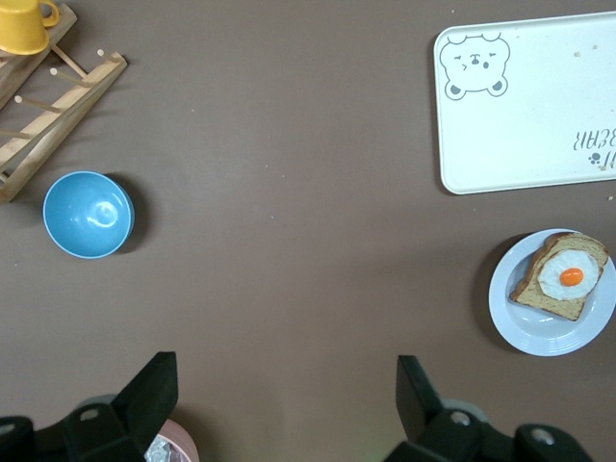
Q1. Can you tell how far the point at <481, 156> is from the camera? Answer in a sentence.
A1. Along the camera's viewing axis, the point at <481, 156> is 622 millimeters out.

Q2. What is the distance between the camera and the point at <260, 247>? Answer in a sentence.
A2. Seen from the camera, the point at <260, 247> lies at a depth of 636 millimeters.

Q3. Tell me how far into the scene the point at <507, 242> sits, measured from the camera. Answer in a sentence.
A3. The point at <507, 242> has a depth from the camera of 643 millimeters.

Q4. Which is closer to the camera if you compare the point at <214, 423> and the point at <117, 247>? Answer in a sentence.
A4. Of the point at <214, 423> and the point at <117, 247>, the lower depth value goes to the point at <117, 247>.

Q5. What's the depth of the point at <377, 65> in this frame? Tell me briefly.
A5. The point at <377, 65> sits 604 millimeters from the camera.

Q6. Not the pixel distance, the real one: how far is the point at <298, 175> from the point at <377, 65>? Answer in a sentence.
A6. In the real scene, the point at <298, 175> and the point at <377, 65> are separated by 219 millimeters, point to point.

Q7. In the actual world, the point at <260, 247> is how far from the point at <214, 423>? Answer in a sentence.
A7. The point at <214, 423> lies at a distance from the point at <260, 247> of about 333 millimeters.

